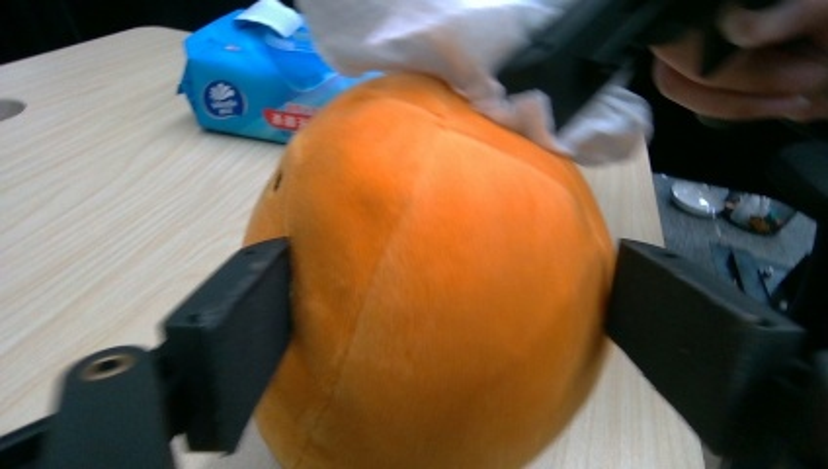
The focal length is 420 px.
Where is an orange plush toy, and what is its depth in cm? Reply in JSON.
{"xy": [438, 219], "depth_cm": 7.2}
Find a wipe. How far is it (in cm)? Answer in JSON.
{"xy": [446, 40], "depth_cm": 9.3}
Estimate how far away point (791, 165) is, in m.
0.29
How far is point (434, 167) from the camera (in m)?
0.09
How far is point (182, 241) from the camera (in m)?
0.24
